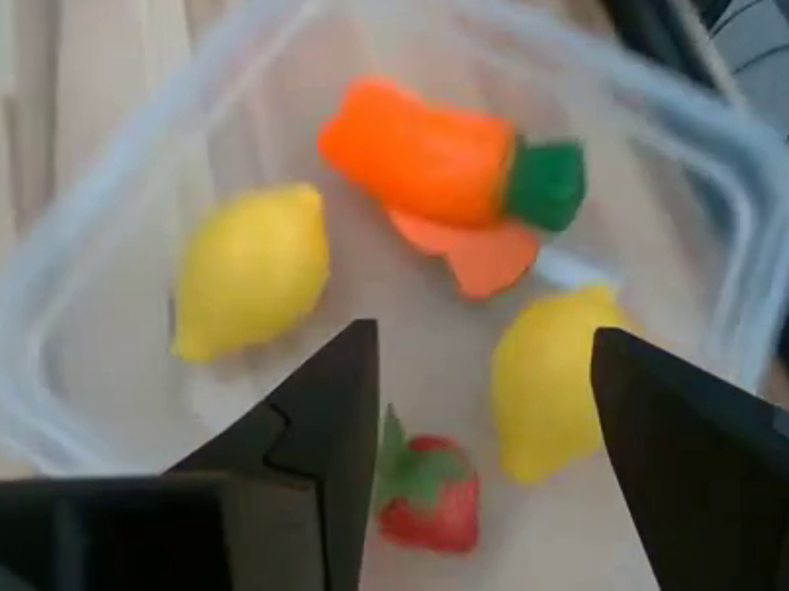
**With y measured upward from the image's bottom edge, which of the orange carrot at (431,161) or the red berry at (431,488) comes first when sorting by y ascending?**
the red berry

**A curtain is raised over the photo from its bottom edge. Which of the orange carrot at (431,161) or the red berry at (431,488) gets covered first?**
the red berry

